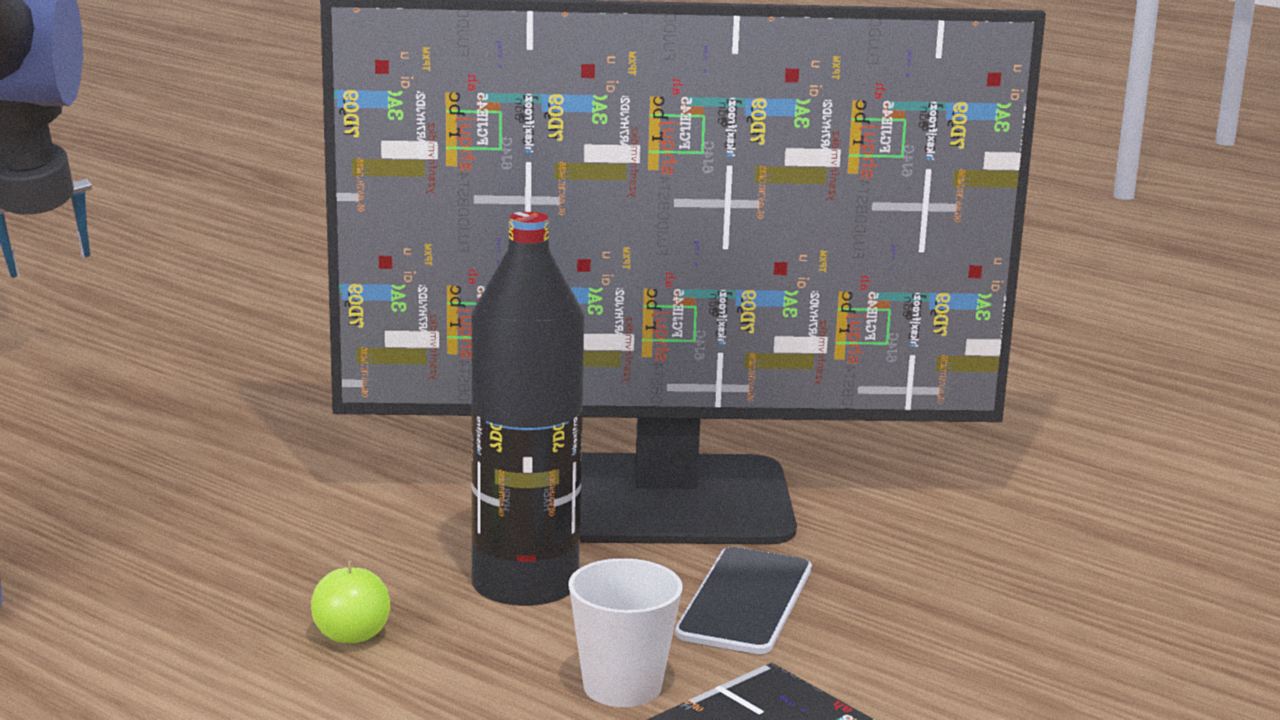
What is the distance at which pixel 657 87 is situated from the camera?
5.287 feet

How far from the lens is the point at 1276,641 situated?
155.0 centimetres

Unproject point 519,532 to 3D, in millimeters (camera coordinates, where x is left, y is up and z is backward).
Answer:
(95, -136, -1543)

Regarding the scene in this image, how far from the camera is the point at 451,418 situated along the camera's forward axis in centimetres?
191.5

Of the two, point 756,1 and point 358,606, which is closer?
point 358,606

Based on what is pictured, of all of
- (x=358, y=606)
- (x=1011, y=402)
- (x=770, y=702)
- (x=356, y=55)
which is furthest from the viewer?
(x=1011, y=402)

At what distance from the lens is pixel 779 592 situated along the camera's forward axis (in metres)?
1.584

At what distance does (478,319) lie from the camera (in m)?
1.501

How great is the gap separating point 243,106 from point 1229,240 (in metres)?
1.475

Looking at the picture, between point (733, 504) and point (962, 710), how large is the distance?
35.4 centimetres

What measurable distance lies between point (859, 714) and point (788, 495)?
40.8 centimetres

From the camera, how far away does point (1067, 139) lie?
2.983 meters

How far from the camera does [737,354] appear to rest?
1701 millimetres

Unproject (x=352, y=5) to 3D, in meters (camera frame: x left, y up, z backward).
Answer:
(0.231, 0.285, -1.577)

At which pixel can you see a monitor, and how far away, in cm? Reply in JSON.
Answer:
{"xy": [684, 220], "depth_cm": 165.4}

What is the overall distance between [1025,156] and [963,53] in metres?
0.105

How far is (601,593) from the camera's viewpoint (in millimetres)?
1462

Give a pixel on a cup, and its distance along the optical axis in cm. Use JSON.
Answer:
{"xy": [624, 637], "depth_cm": 139.8}

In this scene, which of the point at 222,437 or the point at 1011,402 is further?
the point at 1011,402
